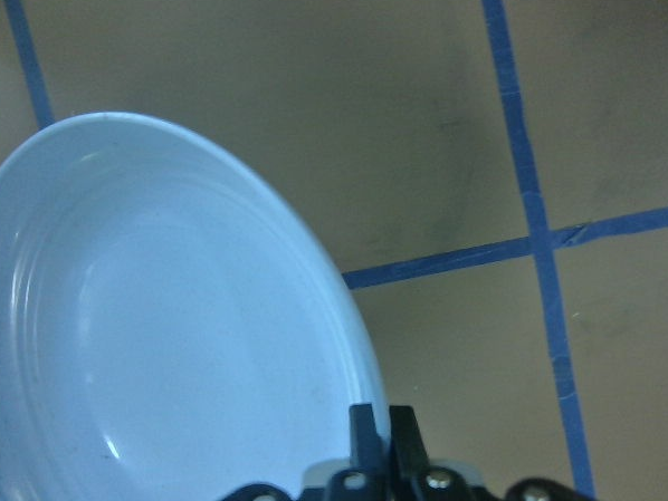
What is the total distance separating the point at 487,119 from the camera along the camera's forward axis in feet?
0.847

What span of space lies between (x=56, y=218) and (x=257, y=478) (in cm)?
11.7

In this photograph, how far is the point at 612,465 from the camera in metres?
0.271

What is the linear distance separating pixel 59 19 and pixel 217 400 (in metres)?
0.225

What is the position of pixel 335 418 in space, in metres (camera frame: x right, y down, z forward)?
(0.001, 0.051, 0.158)

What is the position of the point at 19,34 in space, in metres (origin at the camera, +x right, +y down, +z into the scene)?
(-0.170, -0.117, 0.281)

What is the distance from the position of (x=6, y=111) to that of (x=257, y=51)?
5.71 inches

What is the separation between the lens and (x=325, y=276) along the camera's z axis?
6.22 inches

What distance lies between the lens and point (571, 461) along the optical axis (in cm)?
27.4

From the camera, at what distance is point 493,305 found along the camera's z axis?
26.9cm

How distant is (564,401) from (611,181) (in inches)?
4.55

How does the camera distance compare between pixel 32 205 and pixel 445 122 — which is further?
pixel 445 122

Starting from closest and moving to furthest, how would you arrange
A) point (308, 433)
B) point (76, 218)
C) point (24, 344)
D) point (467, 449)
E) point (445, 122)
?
point (308, 433), point (76, 218), point (24, 344), point (445, 122), point (467, 449)

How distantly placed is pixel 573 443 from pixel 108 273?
24.3cm

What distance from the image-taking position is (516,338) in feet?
0.885

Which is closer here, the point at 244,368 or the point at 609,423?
the point at 244,368

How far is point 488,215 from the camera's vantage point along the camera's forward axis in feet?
0.866

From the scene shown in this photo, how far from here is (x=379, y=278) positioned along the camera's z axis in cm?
27.5

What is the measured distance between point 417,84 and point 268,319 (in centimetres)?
15.4

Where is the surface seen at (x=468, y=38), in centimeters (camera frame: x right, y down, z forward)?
(6.6, -10.4, 25.4)

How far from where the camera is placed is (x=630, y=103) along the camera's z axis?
0.816ft

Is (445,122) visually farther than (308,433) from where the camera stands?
Yes

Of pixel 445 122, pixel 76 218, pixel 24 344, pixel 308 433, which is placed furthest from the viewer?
pixel 445 122
